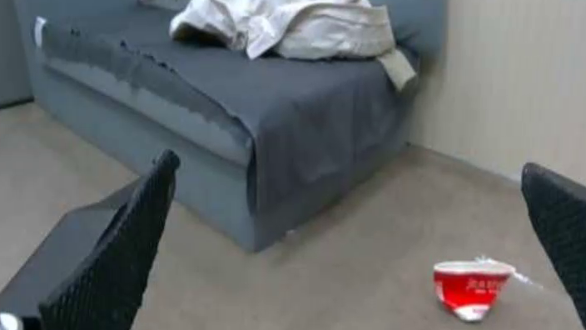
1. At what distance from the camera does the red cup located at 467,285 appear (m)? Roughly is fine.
Roughly 0.79 meters.
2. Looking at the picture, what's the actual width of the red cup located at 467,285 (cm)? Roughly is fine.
Roughly 12 centimeters.
